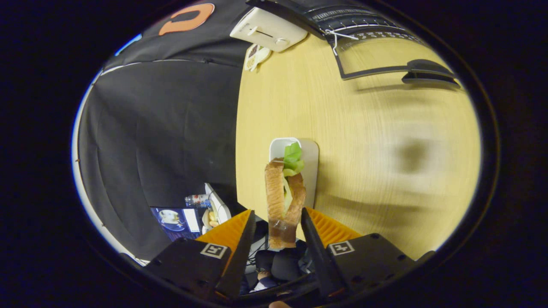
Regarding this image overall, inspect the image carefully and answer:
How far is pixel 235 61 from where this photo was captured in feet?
1.970

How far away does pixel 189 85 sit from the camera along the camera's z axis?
0.586 metres

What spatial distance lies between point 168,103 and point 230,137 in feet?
1.640

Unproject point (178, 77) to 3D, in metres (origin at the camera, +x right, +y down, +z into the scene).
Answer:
(-0.577, -0.552, 0.518)

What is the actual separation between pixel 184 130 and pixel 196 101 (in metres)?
0.216

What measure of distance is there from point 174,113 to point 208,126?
254 mm

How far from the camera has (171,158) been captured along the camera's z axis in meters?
0.728

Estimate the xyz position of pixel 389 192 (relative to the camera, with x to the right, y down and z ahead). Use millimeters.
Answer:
(123, 41, 112)

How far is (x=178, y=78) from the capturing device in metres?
0.521

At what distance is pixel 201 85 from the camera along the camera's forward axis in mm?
622

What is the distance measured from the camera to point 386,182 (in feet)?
0.383

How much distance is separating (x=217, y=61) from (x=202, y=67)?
100mm

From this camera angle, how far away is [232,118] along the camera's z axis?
2.706 feet

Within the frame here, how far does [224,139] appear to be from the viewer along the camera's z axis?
86.8 centimetres

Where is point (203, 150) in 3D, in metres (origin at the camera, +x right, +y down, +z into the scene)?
(-0.485, -0.070, 0.826)

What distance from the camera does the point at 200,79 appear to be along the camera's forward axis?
23.64 inches

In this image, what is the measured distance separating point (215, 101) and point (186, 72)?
0.314m
